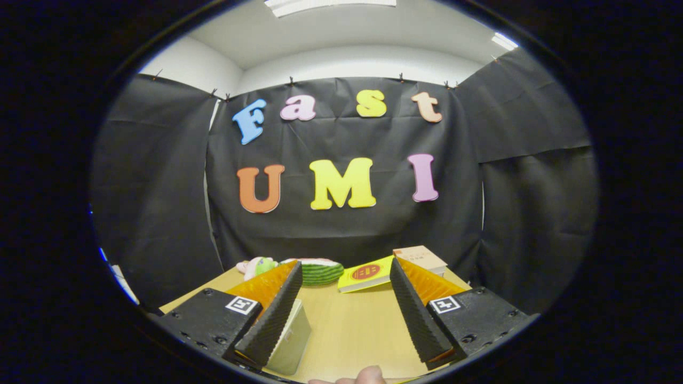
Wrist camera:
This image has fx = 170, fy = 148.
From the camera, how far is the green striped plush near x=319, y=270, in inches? Roughly 24.6 inches.
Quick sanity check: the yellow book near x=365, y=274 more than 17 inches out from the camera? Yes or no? yes
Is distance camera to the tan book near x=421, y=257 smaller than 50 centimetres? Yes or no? no
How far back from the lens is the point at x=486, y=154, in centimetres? Around 73.4 centimetres.
